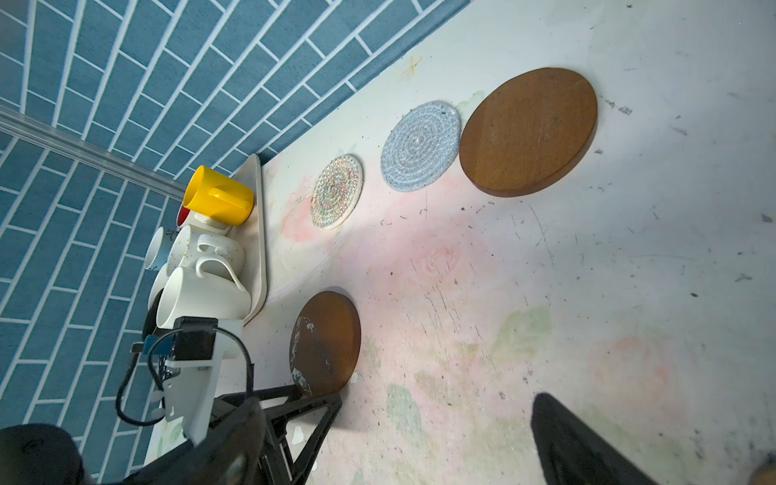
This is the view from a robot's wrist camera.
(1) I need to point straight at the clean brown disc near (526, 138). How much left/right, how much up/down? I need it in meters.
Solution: 0.115 m right, 0.064 m up
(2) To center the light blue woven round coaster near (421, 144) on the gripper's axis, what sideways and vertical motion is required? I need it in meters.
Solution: 0.035 m right, 0.051 m up
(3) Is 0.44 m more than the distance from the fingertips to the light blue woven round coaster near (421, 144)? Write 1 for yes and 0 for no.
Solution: 1
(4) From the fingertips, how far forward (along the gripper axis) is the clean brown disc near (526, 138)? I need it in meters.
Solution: 0.184 m
